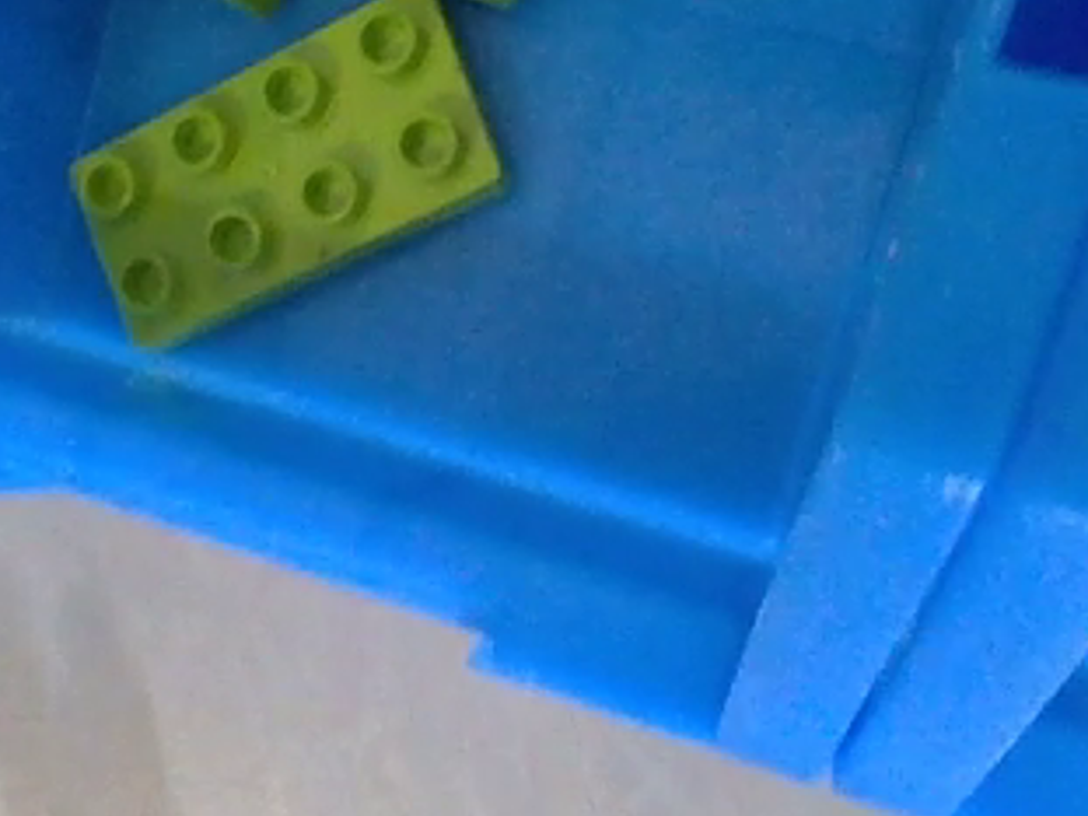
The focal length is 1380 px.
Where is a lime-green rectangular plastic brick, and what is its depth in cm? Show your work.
Pixel: (351, 141)
Endpoints: (98, 255), (468, 82)
Span in the image = √((468 − 98)² + (255 − 82)²) = 408 px
True span ≈ 6.3 cm
Depth = focal length × true span / span in the image = 1380 × 6.3 / 408 = 21.3 cm
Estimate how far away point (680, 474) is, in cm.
19.8
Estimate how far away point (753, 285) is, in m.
0.195
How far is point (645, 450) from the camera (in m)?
0.200
